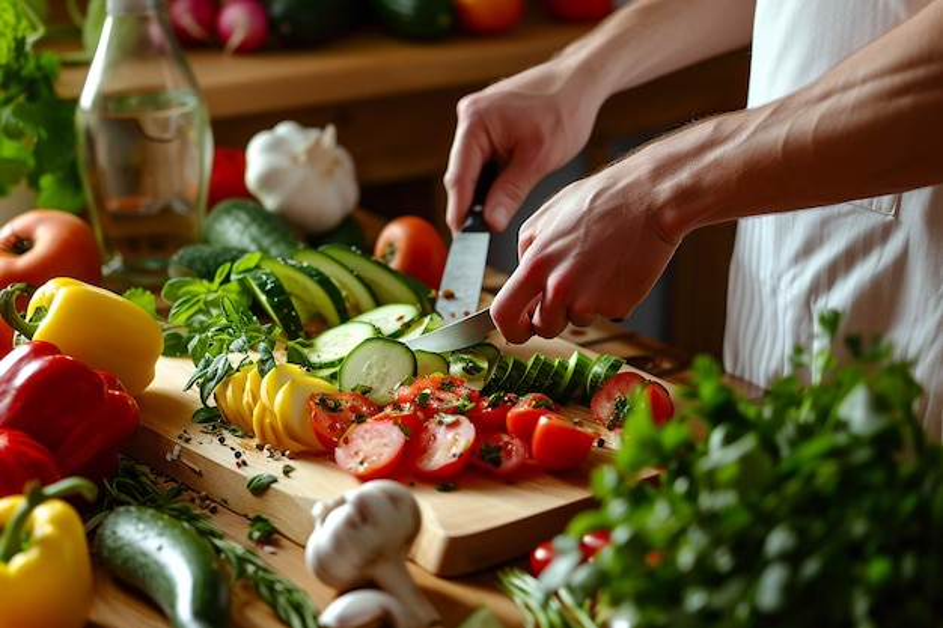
Given 8.3 ft, is the wooden cutting board at <315, 478> nearer the camera than that? Answer yes or no.
=> Yes
distance camera the green zucchini at <249, 228>
=> 6.3 ft.
How much distance separates the camera from the cucumber slice at <380, 277>?
=> 5.9 ft, roughly.
